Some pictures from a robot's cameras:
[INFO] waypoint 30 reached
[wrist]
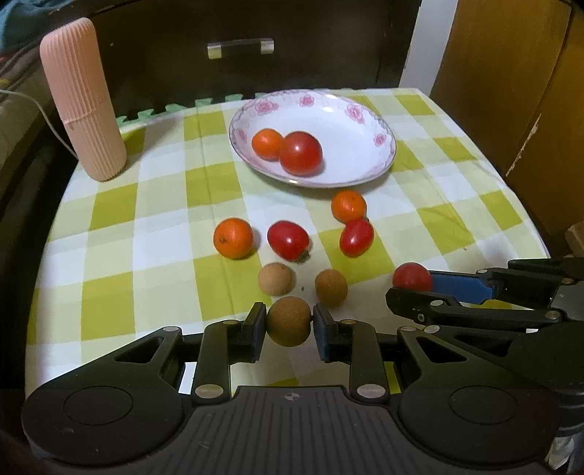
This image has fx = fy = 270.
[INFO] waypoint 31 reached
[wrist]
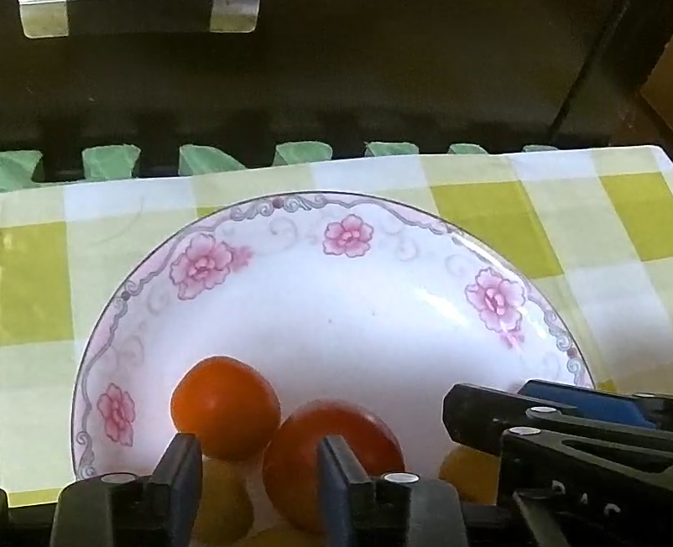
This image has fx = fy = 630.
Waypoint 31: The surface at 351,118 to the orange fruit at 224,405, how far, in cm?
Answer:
Around 17.2 centimeters.
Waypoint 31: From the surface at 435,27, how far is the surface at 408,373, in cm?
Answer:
Around 15.5 centimeters.
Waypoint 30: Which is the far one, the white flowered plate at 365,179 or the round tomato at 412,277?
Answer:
The white flowered plate.
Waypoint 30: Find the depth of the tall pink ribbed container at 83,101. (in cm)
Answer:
Around 17.9 centimeters.
